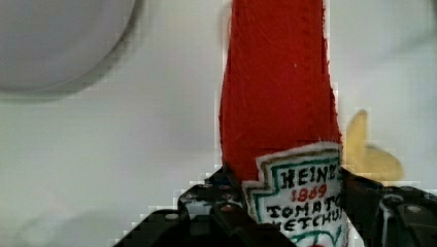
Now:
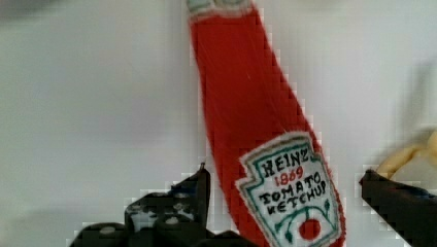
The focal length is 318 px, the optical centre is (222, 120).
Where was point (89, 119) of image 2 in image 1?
[163, 94]
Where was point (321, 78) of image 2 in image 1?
hidden
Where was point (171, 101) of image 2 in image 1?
[212, 80]
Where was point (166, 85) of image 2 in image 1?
[209, 70]
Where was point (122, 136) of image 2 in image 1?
[184, 103]
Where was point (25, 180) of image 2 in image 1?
[126, 134]
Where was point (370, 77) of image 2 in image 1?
[336, 57]
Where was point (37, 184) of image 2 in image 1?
[134, 136]
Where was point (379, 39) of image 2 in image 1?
[341, 32]
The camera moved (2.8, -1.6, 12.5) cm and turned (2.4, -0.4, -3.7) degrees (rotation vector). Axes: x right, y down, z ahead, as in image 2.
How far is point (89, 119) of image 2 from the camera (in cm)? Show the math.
In image 1: (163, 94)
Lens distortion: small
Without the rotation = (163, 94) rotated by (-2.4, 0.4, 3.7) degrees = (167, 104)
Parallax in x = 167 - 89 = 78 px
Pixels from centre = 167 - 222 = -55 px
Depth = (focal length * move right - pixels from centre * move ahead) / parallax = (318 * 2.8 - (-55) * 12.5) / 78 = (890.4 - (-687.5)) / 78 = 1577.9 / 78 = 20.2 cm
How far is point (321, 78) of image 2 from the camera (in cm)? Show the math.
In image 1: hidden, so can't triangulate
Depth by eye ≈ 21.5 cm
